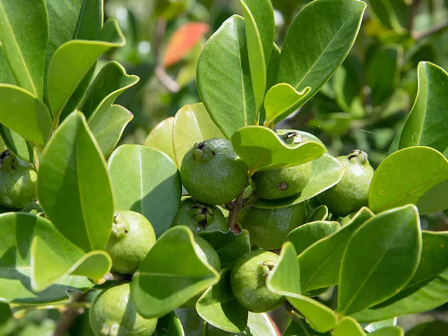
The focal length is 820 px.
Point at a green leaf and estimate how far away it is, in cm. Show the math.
Pixel: (76, 185)
Edges: (65, 119), (89, 250)
Span in the image = sqrt((89 - 65)^2 + (250 - 119)^2) = 133 px
True span: about 4.9 cm
Distance from the camera = focal length * true span / span in the image = 820 * 4.9 / 133 = 30.2 cm
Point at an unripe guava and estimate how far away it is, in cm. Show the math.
Pixel: (271, 223)
Edges: (241, 228), (307, 216)
Span in the image = sqrt((307 - 241)^2 + (228 - 216)^2) = 67 px
True span: about 2.9 cm
Distance from the camera = focal length * true span / span in the image = 820 * 2.9 / 67 = 35.5 cm
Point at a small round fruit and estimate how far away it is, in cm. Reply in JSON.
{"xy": [119, 319], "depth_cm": 31.9}
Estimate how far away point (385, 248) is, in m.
0.304
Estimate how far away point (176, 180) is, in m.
0.363
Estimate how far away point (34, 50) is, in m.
0.338
